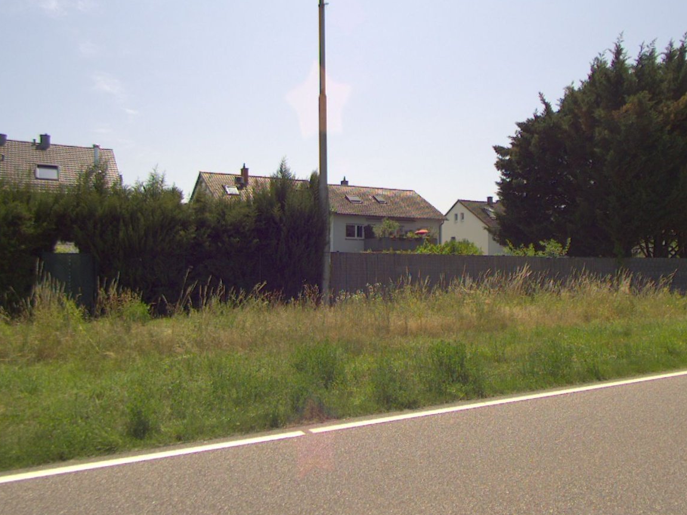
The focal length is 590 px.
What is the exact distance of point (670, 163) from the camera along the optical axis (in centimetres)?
2429

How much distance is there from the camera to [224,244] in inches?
668

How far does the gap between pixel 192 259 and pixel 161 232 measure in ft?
4.56

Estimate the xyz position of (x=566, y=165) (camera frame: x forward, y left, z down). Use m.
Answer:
(27.73, -10.49, -4.18)

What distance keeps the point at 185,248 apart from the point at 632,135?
1819 centimetres

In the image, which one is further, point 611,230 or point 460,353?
point 611,230

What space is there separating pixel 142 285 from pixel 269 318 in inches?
282

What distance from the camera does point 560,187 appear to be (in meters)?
28.3

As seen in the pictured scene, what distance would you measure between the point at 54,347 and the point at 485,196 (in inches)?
2462

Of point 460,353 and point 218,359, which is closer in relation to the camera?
point 460,353

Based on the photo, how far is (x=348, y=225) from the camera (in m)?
57.8

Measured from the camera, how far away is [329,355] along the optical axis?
277 inches

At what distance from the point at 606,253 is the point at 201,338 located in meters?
23.2

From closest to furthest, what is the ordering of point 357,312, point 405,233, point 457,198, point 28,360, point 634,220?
point 28,360, point 357,312, point 634,220, point 405,233, point 457,198

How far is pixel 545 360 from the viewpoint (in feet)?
26.7

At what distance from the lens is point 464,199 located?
64.8 m

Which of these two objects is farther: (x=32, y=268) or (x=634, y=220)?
(x=634, y=220)

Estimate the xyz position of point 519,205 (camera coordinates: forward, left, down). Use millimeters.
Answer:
(29519, -8835, -2498)

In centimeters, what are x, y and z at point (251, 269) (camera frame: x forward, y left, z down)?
(1759, 277, 34)

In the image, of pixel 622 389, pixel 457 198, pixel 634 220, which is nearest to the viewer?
pixel 622 389

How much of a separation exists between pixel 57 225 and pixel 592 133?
2079 centimetres

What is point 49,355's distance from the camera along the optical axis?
795 cm

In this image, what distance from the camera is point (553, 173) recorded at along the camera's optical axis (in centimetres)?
2822
